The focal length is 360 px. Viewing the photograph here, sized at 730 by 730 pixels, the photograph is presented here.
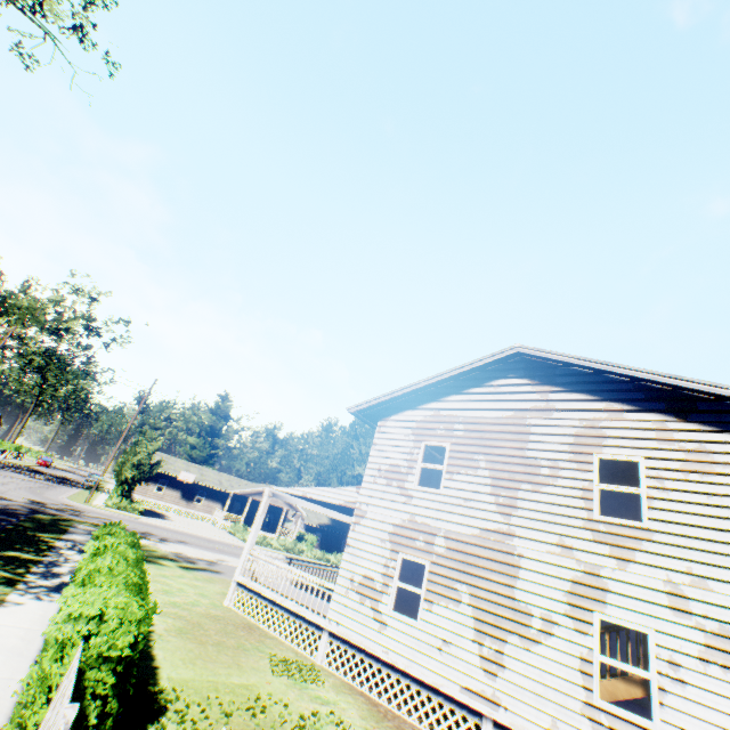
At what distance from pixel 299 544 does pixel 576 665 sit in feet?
125

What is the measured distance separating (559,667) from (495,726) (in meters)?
1.94

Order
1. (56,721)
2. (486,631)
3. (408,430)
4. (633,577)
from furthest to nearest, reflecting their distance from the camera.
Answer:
(408,430) > (486,631) > (633,577) > (56,721)

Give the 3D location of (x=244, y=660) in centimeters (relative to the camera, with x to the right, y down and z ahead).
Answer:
(-312, 768, 947)

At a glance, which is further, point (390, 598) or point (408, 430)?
point (408, 430)

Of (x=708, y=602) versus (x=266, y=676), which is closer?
(x=708, y=602)

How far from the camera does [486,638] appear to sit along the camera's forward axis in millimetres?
8750

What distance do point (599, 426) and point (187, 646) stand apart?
39.6 feet

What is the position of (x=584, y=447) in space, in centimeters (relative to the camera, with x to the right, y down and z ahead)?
(574, 216, 955)

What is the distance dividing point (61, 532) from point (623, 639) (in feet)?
82.0

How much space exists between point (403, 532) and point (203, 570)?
13.2 m

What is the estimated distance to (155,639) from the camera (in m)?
9.17

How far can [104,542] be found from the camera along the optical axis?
9281mm

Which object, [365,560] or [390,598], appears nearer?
[390,598]

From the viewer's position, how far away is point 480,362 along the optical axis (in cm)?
1208

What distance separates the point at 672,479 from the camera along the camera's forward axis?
8.22 meters

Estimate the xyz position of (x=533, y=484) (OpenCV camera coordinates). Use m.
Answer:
(4.53, 3.21, 9.82)

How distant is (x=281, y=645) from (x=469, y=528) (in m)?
7.05

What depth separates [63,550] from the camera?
1434 cm

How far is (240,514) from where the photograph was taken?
166 ft

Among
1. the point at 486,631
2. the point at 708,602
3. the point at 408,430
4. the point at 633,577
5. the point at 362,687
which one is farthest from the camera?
the point at 408,430

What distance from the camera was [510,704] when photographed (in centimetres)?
793

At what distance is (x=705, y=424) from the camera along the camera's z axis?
8.35 metres
